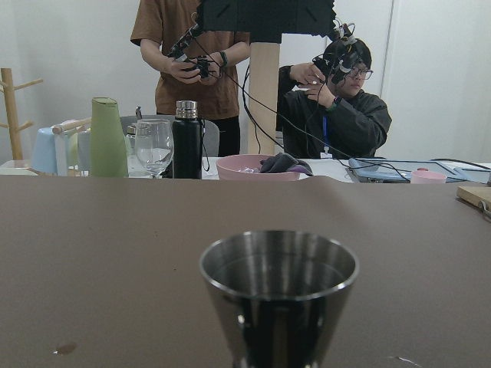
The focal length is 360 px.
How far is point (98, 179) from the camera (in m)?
0.617
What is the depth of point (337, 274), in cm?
13.4
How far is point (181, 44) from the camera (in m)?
1.286
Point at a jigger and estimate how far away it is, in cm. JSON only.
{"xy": [278, 284], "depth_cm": 14.3}
